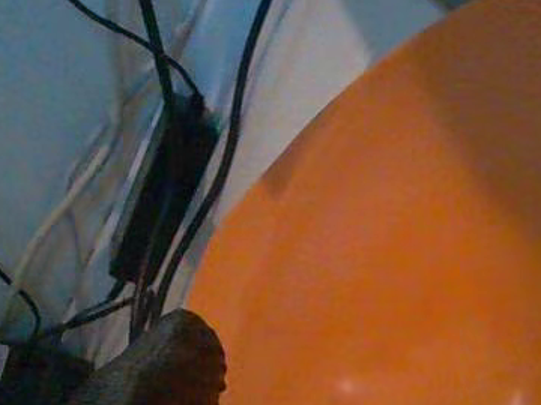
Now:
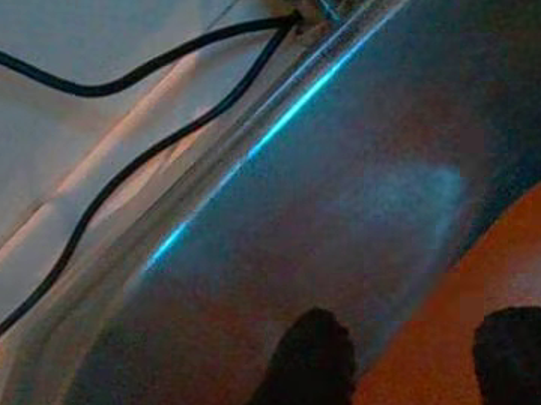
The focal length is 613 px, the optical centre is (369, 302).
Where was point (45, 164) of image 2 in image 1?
out of view
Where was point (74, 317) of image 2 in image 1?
out of view
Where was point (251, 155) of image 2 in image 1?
out of view
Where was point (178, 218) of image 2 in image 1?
out of view
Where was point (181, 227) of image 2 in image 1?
out of view
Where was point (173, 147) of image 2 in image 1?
out of view
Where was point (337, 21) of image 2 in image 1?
out of view
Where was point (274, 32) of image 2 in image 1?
out of view
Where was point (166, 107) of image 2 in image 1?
out of view
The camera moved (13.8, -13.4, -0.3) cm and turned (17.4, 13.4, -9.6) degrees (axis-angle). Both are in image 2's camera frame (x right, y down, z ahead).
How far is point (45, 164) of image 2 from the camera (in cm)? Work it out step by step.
Same point in image 1: out of view, so can't triangulate
Depth ≈ 37.7 cm
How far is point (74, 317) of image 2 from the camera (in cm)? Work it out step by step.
Same point in image 1: out of view, so can't triangulate
Depth ≈ 32.7 cm
